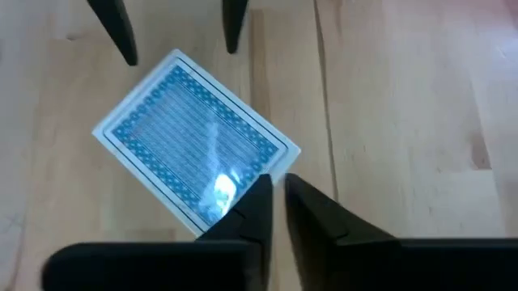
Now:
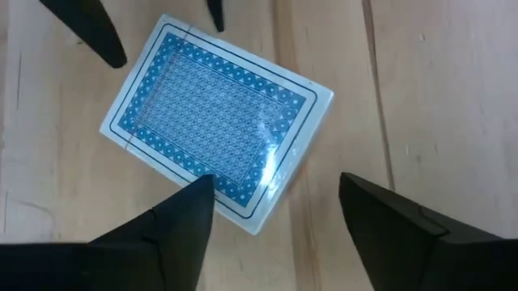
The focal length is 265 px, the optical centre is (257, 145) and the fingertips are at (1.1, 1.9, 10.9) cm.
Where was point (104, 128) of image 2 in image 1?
[96, 132]
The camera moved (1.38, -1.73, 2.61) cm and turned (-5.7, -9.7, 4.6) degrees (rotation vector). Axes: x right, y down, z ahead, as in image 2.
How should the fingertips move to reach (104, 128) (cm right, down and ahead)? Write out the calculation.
In image 1: (96, 132)
Lens distortion: small
With the camera's turn undone = (96, 132) rotated by (5.7, 9.7, -4.6) degrees = (150, 118)
Shift in x = 150 − 104 = 46 px
Pixels from centre = 150 − 257 = -107 px
Depth = (focal length × move right − pixels from centre × move ahead) / shift = (265 × 1.38 − (-107) × 2.61) / 46 = (365.7 − (-279.27)) / 46 = 644.97 / 46 = 14.0 cm
Right of the camera = (x − centre x) × depth / focal length = (104 − 257) × 14.0 / 265 = -8.1 cm
Down from the camera = (y − centre y) × depth / focal length = (128 − 145) × 14.0 / 265 = -0.9 cm
From the fingertips = (right, down, depth) − fingertips = (-8.1, -0.9, 14.0) − (1.1, 1.9, 10.9) = (-9.2, -2.8, 3.1) cm
Would closing now pinch that exact spot? no
